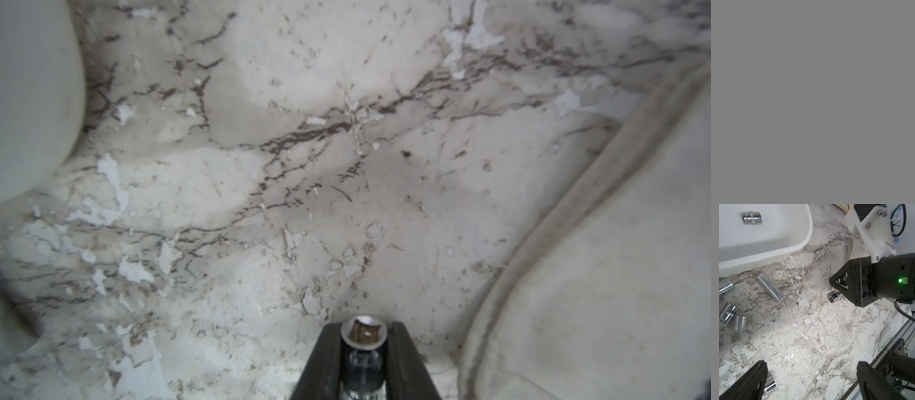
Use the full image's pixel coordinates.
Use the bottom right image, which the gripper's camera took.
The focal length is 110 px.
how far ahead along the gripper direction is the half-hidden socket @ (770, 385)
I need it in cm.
3.1 cm
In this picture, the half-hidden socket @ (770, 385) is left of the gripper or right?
Left
